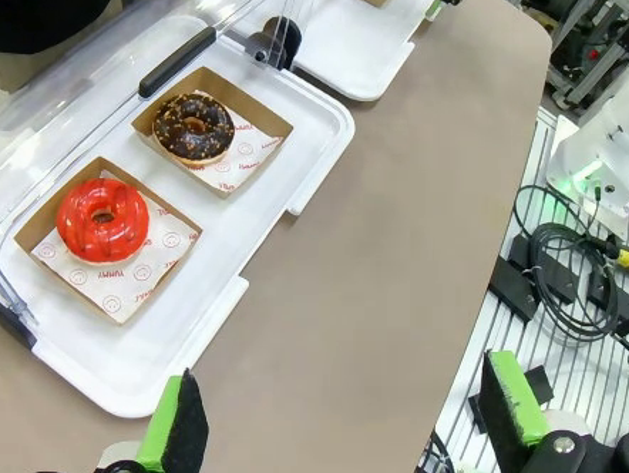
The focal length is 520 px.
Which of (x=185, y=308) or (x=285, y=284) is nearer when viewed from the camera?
(x=185, y=308)

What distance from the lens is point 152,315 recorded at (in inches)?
18.39

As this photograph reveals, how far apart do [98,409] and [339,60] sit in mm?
549

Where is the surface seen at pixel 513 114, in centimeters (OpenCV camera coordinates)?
(32.7, -19.8, 79.1)

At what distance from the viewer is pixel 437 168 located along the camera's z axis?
0.679 m

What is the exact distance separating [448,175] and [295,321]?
305 millimetres

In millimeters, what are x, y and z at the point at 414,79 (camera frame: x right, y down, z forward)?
(153, -237, 749)

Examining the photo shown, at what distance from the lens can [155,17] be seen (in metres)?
0.412

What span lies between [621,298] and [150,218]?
2.788 ft

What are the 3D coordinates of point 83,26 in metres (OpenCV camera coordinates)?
(-0.372, -0.338, 0.729)

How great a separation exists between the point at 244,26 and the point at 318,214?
0.288m

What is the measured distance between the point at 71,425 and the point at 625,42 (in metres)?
2.768

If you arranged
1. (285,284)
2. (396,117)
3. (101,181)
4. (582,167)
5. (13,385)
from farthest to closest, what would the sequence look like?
(582,167) > (396,117) > (285,284) > (101,181) > (13,385)

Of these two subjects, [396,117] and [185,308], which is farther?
[396,117]

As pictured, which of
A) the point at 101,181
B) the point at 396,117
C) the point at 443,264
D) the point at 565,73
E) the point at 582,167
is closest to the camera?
the point at 101,181

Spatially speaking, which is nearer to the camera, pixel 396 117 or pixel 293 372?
pixel 293 372

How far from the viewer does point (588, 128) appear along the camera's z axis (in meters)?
0.938

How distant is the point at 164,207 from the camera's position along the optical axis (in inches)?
20.00

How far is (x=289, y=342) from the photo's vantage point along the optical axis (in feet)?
1.669

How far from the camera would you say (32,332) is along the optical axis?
1.309ft

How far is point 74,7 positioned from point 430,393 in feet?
2.398

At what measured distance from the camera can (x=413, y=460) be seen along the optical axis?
19.32 inches

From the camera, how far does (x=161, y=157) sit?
54.1 centimetres
